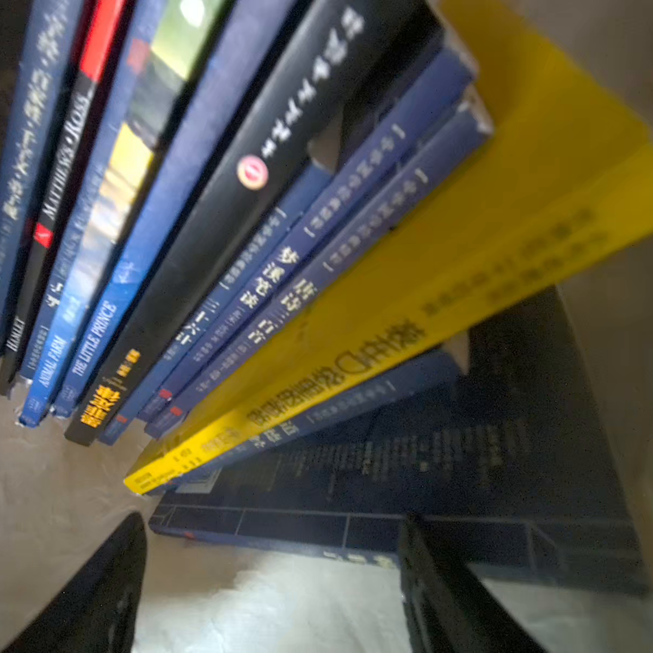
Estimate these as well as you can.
(1) Check whether the navy book at x=56, y=25 sits less than 6 cm away from the jaw tips. Reply YES or NO.
Solution: NO
(2) Which side of the fingers is the black book at x=343, y=37 on, and how far over?
Solution: 1.1 cm to the right
(3) How far ahead, along the approach direction, is the black book at x=343, y=37 from the gripper fingers?
Solution: Roughly 1.2 cm
